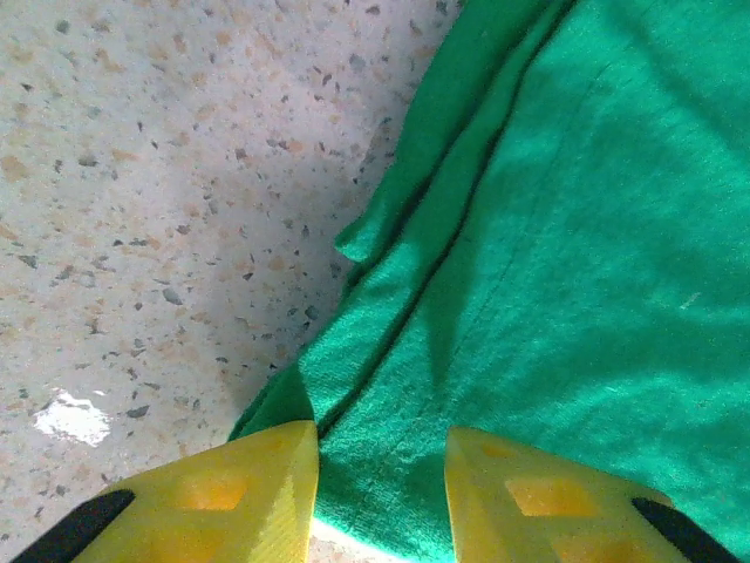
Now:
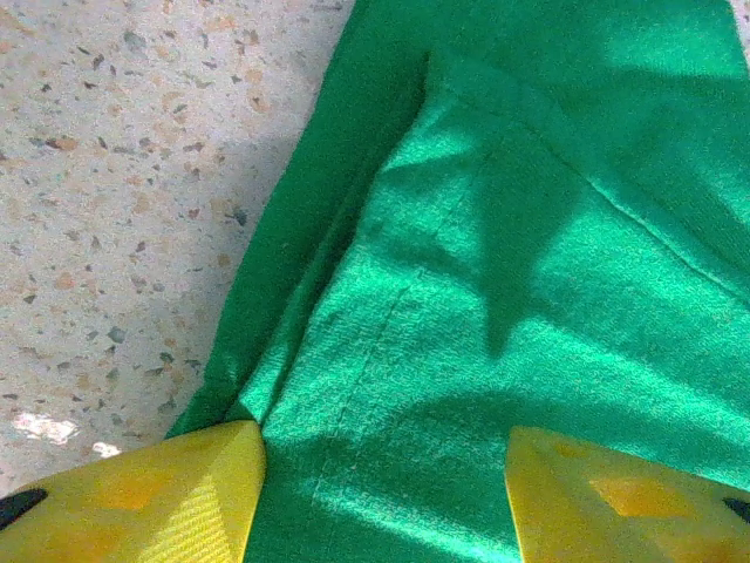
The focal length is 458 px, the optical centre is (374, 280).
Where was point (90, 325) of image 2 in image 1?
[292, 302]
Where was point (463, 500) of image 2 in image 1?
hidden
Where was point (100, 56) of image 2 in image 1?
[329, 74]
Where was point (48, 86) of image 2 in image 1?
[286, 97]
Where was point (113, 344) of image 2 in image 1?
[308, 320]
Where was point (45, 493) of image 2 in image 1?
on the gripper
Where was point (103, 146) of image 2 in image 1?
[322, 149]
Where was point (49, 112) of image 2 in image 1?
[284, 118]
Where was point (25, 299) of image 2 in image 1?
[244, 276]
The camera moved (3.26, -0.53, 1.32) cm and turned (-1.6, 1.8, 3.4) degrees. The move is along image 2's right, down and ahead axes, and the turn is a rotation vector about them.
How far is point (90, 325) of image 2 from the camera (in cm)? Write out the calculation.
In image 1: (292, 302)
Lens distortion: small
With the camera's turn undone = (292, 302) rotated by (1.6, -1.8, -3.4) degrees = (278, 295)
Shift in x = 278 - 90 = 188 px
Pixels from centre = 278 - 374 = -96 px
Depth = (focal length * move right - pixels from centre * move ahead) / shift = (458 * 3.26 - (-96) * 1.32) / 188 = (1493.08 - (-126.72)) / 188 = 1619.8 / 188 = 8.6 cm
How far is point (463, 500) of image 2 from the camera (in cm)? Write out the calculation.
In image 1: hidden, so can't triangulate
Estimated depth ~ 10.8 cm
